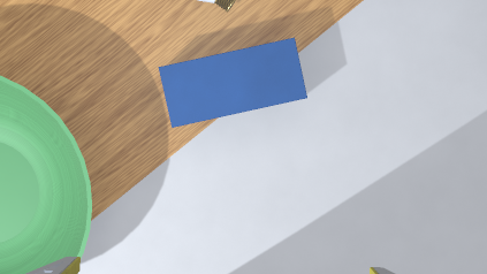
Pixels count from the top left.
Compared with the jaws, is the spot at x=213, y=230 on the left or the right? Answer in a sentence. The answer is left.
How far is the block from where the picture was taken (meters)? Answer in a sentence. I'd estimate 0.382 m.
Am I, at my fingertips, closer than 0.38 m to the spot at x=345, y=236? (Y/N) Y
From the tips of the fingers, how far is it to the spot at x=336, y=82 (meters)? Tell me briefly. 0.278 m from the fingertips.
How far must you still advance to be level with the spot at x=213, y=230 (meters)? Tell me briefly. Roughly 0.254 m ahead of the tips.
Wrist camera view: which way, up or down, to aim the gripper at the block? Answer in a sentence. Shift up, then it points at the block.
